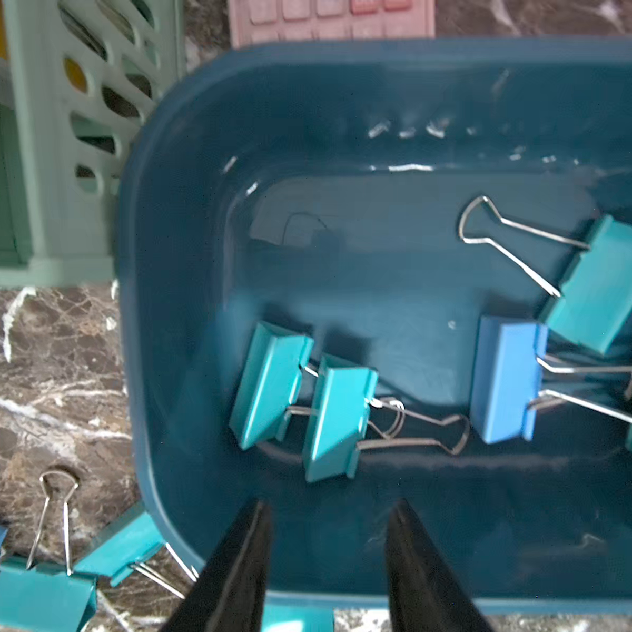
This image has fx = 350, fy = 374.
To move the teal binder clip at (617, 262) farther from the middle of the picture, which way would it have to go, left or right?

right

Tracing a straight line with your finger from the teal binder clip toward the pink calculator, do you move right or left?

left

